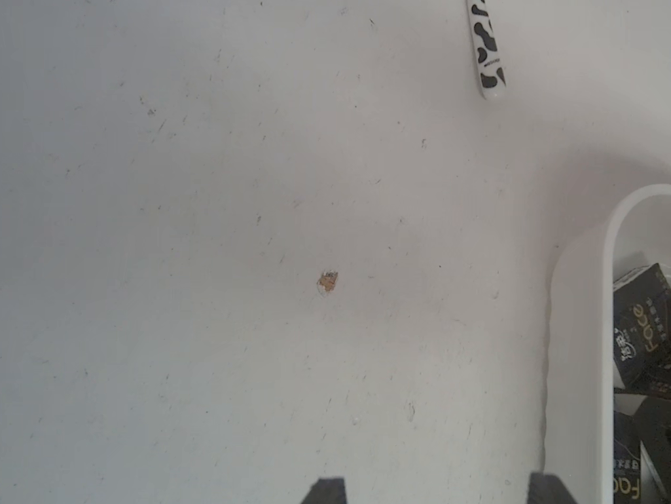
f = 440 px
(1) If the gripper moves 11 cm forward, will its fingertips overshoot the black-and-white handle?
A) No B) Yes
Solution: A) No
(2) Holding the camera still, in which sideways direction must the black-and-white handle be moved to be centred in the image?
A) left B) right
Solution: A) left
